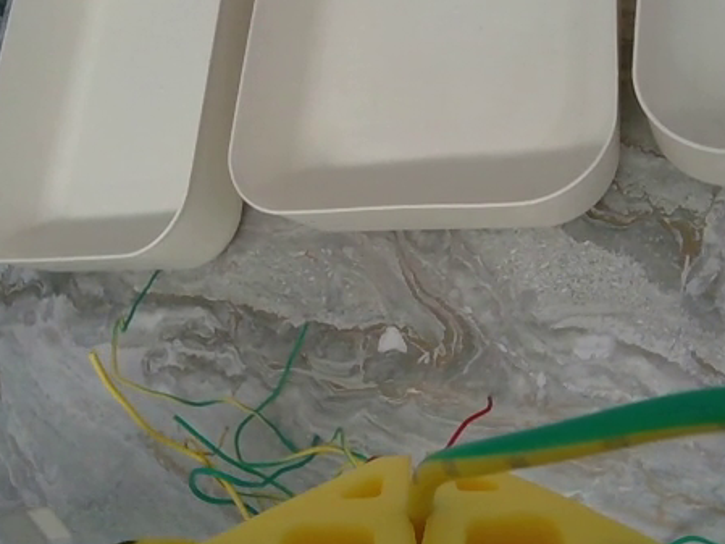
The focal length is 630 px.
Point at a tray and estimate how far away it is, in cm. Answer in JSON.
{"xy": [431, 63], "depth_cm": 47.1}
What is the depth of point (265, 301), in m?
0.48
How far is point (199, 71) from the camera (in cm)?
56.8
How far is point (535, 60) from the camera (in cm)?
43.8
